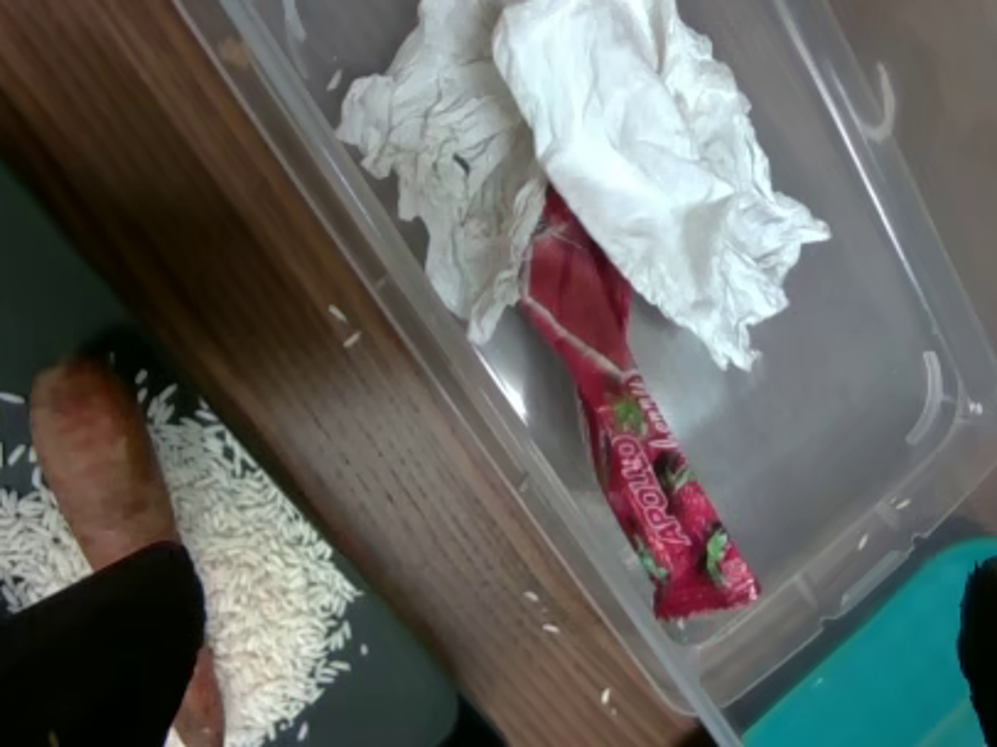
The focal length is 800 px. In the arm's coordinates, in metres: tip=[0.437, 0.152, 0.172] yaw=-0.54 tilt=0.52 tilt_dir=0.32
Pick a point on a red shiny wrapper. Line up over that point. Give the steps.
Red shiny wrapper: pixel (578, 291)
Where the gripper would land: (400, 375)
Gap right in the image ≈ 0.050 m
Gap up in the image ≈ 0.028 m
Image right, in the arm's axes = (cos(yaw), sin(yaw)) = (cos(-0.54), sin(-0.54)) = (0.858, -0.514)
Image up, in the arm's axes = (-sin(yaw), cos(yaw)) = (0.514, 0.858)
Move = gap right × image right + gap up × image up = 0.050 × (0.858, -0.514) + 0.028 × (0.514, 0.858) = (0.057, -0.002) m
New position = tip + move = (0.437, 0.152) + (0.057, -0.002) = (0.494, 0.150) m
Length of the move = √(0.057² + (-0.002)²) = 0.057 m
Lined up before the move (within 0.02 m)? 0.057 ≥ 0.02, so no
